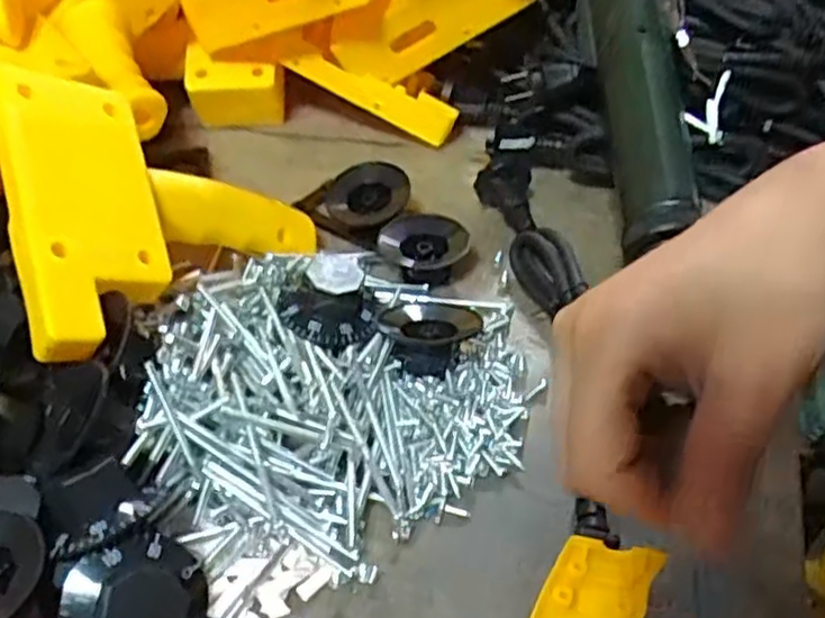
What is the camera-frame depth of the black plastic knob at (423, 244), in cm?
41.5
